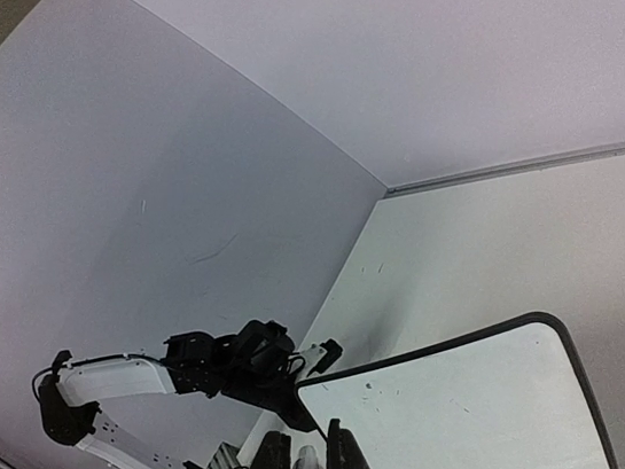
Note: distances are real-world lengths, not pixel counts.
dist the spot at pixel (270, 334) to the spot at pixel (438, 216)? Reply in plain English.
Estimated: 401 mm.

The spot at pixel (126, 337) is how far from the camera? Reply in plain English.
738 mm.

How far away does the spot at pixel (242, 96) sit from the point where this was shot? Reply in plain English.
Roughly 863 mm.

